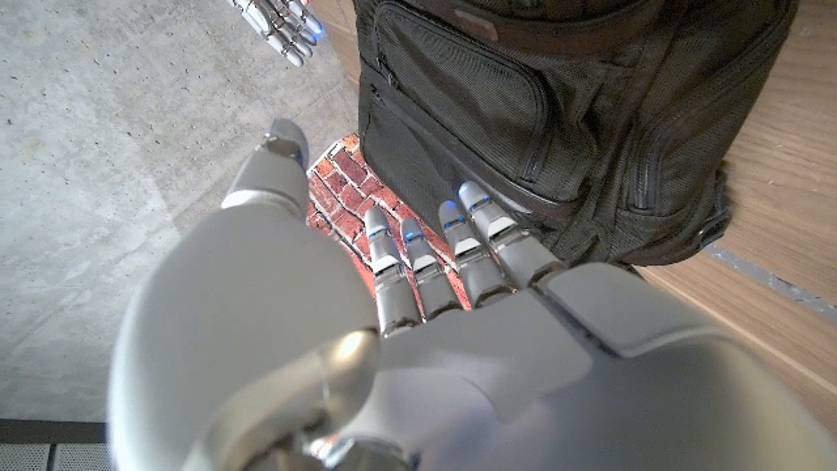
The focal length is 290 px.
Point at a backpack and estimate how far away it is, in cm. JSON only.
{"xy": [568, 102], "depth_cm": 18.5}
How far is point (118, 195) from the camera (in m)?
0.82
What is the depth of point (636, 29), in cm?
14.2
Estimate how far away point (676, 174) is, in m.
0.18
